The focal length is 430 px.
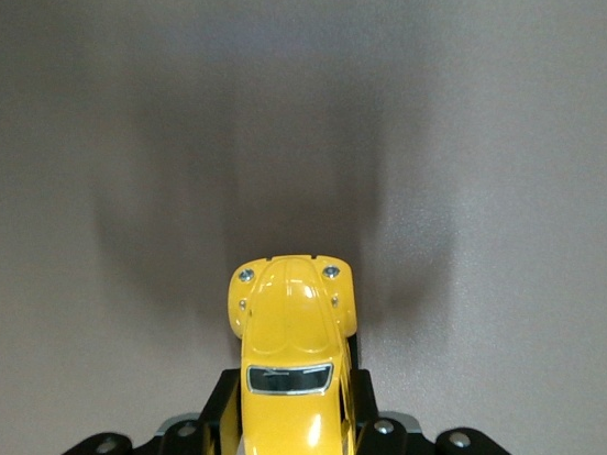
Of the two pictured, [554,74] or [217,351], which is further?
[217,351]

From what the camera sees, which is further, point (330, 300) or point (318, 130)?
point (318, 130)

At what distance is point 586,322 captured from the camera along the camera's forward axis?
159mm

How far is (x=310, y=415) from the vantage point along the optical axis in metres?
0.129

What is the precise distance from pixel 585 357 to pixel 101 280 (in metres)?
0.197

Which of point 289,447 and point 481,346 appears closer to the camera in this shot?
point 289,447

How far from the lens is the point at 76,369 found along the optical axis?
0.184 m

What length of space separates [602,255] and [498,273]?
3.9 cm

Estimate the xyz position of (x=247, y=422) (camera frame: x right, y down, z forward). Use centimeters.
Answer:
(-1.7, 6.1, 13.3)

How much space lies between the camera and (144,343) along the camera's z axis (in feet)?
0.588

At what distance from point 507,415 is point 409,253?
0.260 ft

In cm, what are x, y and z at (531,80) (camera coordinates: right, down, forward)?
(8.3, -5.3, 15.0)

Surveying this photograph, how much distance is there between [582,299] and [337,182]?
0.346ft

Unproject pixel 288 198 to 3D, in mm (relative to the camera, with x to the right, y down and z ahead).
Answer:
(-6, -11, 165)

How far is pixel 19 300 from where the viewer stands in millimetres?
183

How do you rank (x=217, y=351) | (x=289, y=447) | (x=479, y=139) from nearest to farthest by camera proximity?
(x=289, y=447), (x=479, y=139), (x=217, y=351)

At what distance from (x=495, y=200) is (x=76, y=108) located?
165 mm

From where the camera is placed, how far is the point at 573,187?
15.3 centimetres

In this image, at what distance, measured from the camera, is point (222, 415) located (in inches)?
5.00

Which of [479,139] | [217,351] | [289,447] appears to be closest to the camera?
[289,447]

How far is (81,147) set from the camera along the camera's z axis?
0.562 feet

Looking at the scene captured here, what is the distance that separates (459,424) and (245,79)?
0.529 feet

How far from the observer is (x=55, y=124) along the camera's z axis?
0.171m
